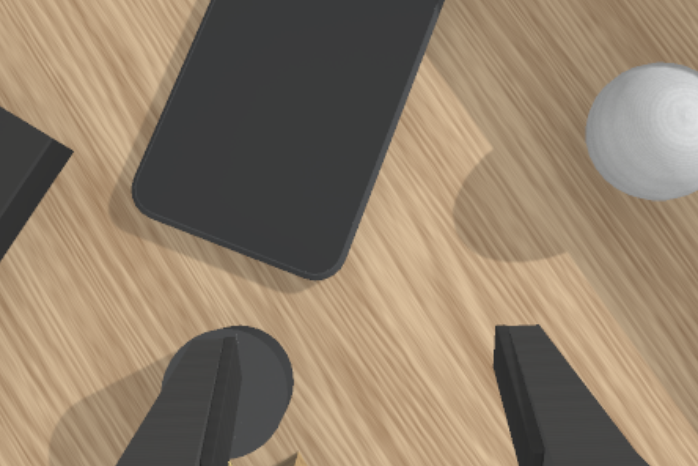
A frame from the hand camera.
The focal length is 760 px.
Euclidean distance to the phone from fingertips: 0.15 meters
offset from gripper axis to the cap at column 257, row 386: left: 0.03 meters / down: 0.07 meters
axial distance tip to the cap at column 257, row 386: 0.07 meters
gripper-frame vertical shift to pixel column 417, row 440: down: 0.11 meters
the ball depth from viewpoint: 0.22 meters
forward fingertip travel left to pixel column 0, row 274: 0.11 meters
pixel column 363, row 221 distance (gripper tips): 0.14 meters
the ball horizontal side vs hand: right
